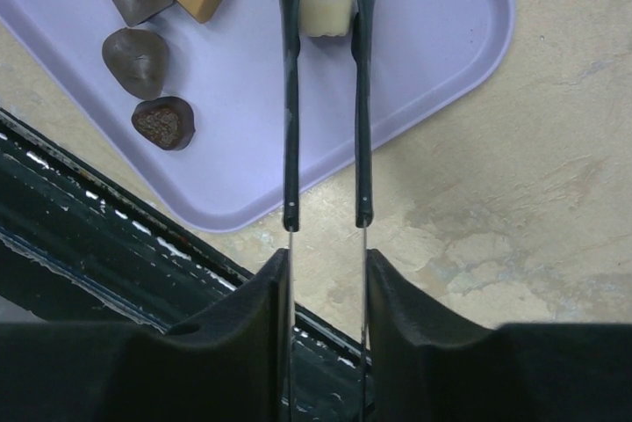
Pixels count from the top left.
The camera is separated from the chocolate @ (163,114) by 205 mm.
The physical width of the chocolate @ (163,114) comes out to 32 mm.
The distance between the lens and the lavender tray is 202 mm.
